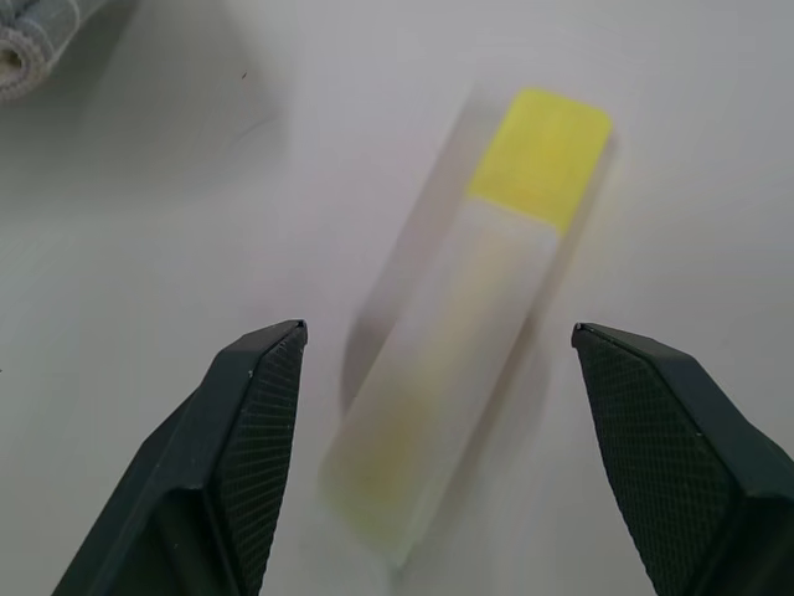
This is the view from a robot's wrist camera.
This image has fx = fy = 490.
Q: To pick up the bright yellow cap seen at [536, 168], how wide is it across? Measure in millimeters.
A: 24 millimeters
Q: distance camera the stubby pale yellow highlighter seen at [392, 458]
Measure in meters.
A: 0.098 meters
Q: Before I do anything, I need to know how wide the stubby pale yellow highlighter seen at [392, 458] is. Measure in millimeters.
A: 24 millimeters
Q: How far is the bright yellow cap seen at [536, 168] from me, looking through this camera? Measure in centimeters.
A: 11.5 centimeters
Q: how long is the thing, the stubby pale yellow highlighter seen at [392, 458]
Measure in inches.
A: 4.4 inches
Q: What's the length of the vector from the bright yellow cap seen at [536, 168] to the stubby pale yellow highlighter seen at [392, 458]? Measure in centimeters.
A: 7.3 centimeters
